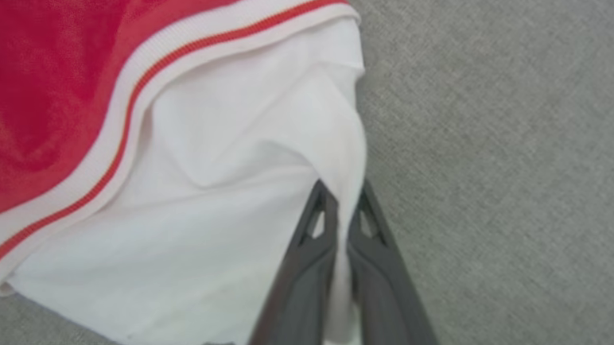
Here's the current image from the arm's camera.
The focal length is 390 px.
The range from the camera to the spot at (583,164) is 149 millimetres.
Weighing the spot at (601,54) against the spot at (328,1) for camera distance, the nearer is the spot at (328,1).
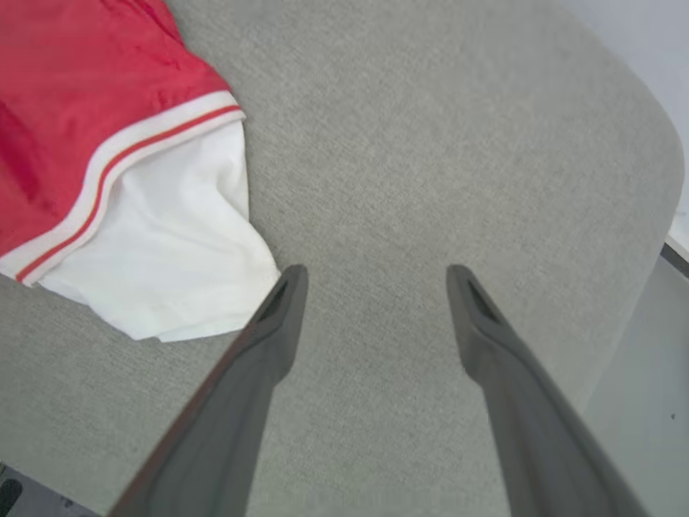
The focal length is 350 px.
The range from the camera to the spot at (347,314) is 230 millimetres.
Weighing the spot at (151,233) against the spot at (441,60) for camera distance, the nearer is the spot at (151,233).
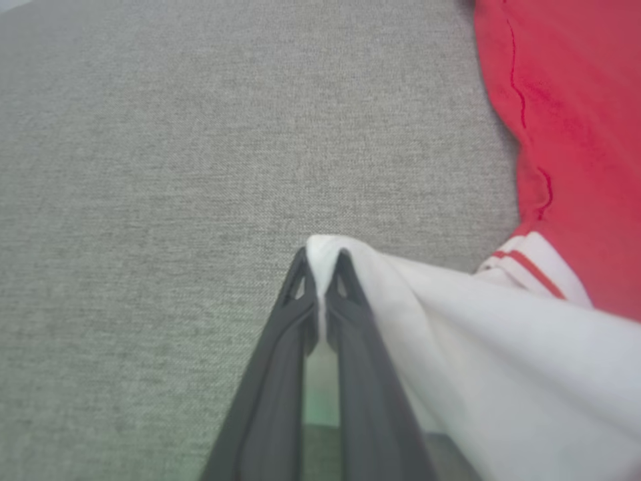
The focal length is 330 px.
The range from the camera to the spot at (330,45) is 182 millimetres.
Weighing the spot at (175,332) against the spot at (9,262) for camera distance, the nearer is the spot at (175,332).
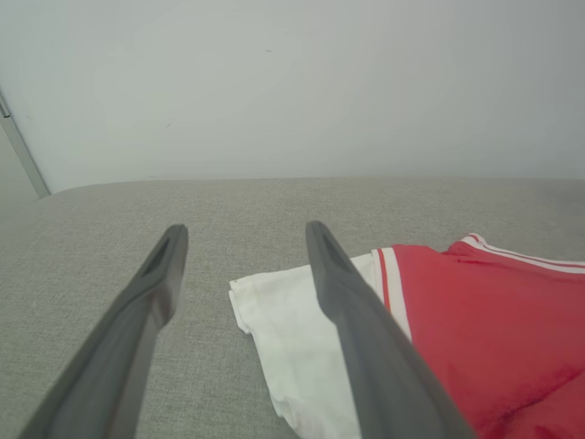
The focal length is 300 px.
The range from the camera to the spot at (241,346) is 203 millimetres.
Weighing the spot at (56,178) against the spot at (496,97) for camera distance, the nearer is the spot at (496,97).
